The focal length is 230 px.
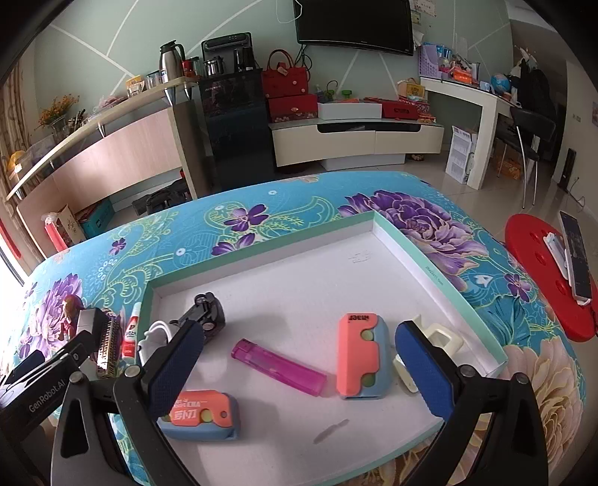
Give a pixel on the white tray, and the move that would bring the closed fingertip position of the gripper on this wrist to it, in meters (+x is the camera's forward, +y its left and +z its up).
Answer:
[440,276], offset (0.061, -0.137, 0.018)

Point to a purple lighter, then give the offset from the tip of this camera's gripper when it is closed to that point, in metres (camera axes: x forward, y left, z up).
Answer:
(279,366), offset (0.037, 0.016, -0.050)

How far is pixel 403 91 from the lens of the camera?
1326mm

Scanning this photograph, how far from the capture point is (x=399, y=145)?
133.9 cm

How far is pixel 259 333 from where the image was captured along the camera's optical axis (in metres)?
0.20

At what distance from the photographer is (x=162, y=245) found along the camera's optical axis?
0.31 meters

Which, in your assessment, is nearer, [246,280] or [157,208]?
[246,280]

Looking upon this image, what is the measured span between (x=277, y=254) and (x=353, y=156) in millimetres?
1348

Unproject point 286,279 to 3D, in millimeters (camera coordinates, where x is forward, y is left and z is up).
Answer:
(245, 12, -24)

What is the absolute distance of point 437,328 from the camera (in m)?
0.15

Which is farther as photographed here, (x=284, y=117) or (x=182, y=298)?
(x=284, y=117)

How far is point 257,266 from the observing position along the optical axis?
261 millimetres

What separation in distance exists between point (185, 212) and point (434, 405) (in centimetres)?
41.6

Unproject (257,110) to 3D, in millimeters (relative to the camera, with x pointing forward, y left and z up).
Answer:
(987, 208, 755)

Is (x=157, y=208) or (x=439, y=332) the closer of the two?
(x=439, y=332)

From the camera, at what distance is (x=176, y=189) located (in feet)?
3.72

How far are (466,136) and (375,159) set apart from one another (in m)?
0.71

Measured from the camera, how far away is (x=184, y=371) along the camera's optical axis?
8.1cm

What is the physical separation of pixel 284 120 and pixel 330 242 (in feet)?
4.18
